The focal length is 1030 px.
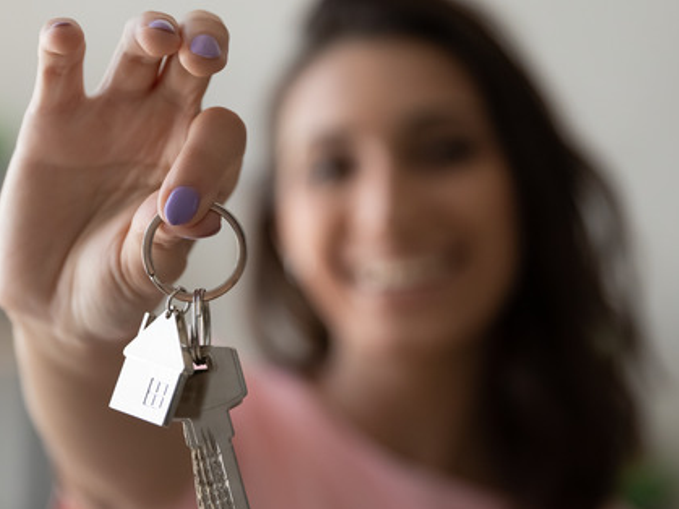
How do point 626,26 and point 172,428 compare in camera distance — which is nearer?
point 172,428

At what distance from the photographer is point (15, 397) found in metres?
2.37

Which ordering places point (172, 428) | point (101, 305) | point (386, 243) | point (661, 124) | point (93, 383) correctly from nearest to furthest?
1. point (101, 305)
2. point (93, 383)
3. point (172, 428)
4. point (386, 243)
5. point (661, 124)

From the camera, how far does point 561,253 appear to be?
3.33 ft

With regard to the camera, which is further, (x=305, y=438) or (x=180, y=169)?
(x=305, y=438)

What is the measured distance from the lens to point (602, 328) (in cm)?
110

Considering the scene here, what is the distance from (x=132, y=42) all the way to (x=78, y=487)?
1.37ft

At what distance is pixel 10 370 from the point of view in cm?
230

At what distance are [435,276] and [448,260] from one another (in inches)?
0.9

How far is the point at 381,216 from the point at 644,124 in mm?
1395

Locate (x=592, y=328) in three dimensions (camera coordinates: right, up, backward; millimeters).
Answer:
(267, -78, -1082)

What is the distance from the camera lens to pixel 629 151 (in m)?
2.09

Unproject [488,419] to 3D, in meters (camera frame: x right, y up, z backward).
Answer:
(0.16, -0.17, -1.08)

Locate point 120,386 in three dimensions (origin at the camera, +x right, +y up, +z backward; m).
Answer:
(-0.06, -0.03, -0.27)

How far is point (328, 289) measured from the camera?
92 cm

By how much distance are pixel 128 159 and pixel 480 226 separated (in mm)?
619

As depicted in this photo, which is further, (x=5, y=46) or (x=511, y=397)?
(x=5, y=46)

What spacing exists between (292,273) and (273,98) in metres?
0.18

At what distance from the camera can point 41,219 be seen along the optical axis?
33 centimetres

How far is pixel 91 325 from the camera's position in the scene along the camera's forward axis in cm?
34

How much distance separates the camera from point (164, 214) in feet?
0.89

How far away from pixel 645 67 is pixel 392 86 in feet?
4.41

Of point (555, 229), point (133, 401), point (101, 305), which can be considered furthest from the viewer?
point (555, 229)
